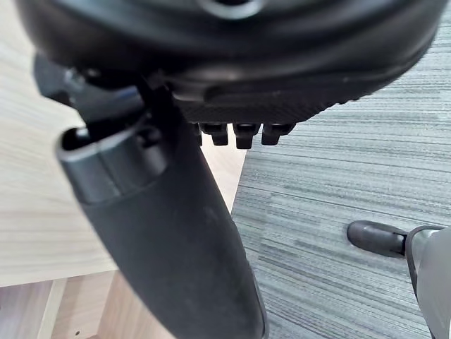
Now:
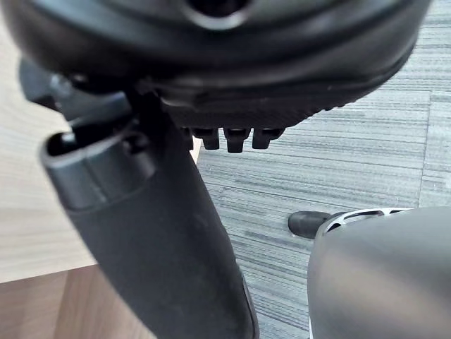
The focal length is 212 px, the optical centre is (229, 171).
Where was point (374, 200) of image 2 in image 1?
[450, 213]
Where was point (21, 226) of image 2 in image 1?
hidden
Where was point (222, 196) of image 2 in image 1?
[269, 202]
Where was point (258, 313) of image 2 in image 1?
[308, 330]
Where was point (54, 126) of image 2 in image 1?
hidden
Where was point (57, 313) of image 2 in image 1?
[104, 307]
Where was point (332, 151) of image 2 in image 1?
[399, 157]
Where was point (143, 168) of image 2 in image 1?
moved
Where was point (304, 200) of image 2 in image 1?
[365, 211]
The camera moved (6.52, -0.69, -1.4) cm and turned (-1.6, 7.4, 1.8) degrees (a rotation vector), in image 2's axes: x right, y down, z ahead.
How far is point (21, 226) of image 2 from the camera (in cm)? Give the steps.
Match in image 1: hidden, so can't triangulate
Depth ~ 29.1 cm
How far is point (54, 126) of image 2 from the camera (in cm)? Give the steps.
Match in image 1: hidden, so can't triangulate
Depth ~ 31.1 cm
